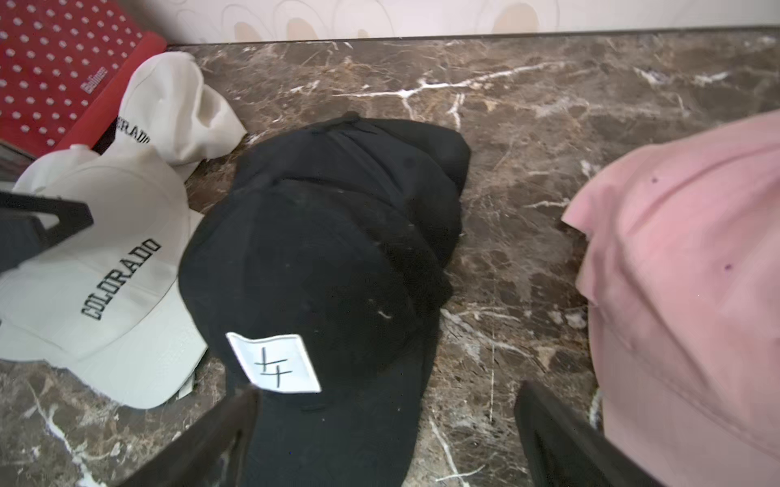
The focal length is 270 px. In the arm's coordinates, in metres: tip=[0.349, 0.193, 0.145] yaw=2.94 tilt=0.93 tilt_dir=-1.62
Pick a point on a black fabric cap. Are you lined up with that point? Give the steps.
Black fabric cap: pixel (318, 256)
Going straight down, the gripper lands at: (422, 390)
Offset right in the picture: about -0.045 m
Offset up in the picture: about 0.062 m
Picture right, in the arm's axes = (cos(yaw), sin(yaw)) = (cos(2.94), sin(2.94)) = (-0.980, 0.200)
Picture up, in the arm's axes = (-sin(yaw), cos(yaw)) = (-0.200, -0.980)
Move = offset right * picture right + offset up * picture up = -0.045 * (-0.980, 0.200) + 0.062 * (-0.200, -0.980) = (0.032, -0.070) m
Goal = tip + move = (0.349, 0.193) + (0.032, -0.070) = (0.381, 0.123) m
Length of the move = sqrt(0.032^2 + (-0.070)^2) = 0.077 m
Lined up (within 0.02 m)? 0.077 >= 0.02, so no
